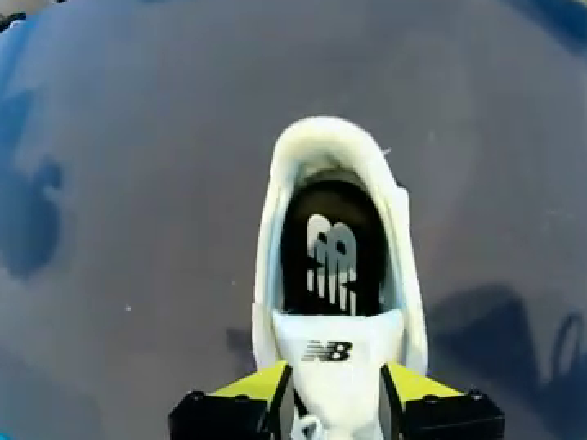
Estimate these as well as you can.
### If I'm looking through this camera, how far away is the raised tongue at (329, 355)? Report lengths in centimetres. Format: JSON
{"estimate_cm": 13.7}

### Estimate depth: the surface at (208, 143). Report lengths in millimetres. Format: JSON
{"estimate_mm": 277}

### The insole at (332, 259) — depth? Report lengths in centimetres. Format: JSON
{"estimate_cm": 20.2}

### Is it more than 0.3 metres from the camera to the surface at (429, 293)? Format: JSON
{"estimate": false}

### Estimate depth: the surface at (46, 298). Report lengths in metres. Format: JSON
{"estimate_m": 0.286}

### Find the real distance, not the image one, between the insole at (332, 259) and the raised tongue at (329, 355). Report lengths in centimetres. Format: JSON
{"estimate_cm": 7.3}

